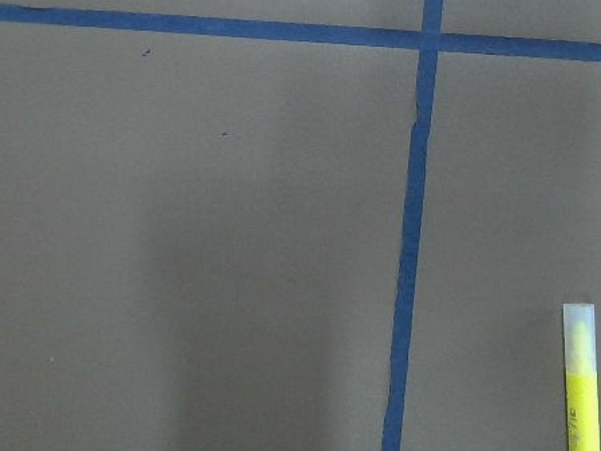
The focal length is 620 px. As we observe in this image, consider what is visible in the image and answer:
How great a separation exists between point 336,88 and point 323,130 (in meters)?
0.024

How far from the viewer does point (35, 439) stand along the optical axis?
0.370 metres

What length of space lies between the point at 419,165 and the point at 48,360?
0.239 meters

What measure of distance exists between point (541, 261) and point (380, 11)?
16.2 centimetres

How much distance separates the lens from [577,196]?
1.055 feet

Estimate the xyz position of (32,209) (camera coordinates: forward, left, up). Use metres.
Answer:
(0.369, 0.154, 0.010)

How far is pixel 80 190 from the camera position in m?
0.364

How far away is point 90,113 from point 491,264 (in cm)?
24.2

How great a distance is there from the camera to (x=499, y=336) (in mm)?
329

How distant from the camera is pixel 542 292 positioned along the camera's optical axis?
1.067 feet

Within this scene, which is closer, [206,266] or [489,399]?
[489,399]

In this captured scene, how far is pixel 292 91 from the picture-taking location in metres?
0.345

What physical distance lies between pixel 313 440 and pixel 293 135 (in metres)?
0.169

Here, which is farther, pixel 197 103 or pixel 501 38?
pixel 197 103

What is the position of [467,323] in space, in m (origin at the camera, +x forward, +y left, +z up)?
(0.331, -0.090, -0.053)

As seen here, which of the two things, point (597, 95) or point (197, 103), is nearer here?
point (597, 95)

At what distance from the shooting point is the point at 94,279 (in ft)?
1.193

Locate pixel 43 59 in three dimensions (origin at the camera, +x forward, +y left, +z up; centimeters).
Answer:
(36.7, 14.9, 9.7)

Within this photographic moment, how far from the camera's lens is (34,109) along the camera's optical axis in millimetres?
368

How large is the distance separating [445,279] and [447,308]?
0.016 metres

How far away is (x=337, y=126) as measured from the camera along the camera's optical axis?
0.341 m
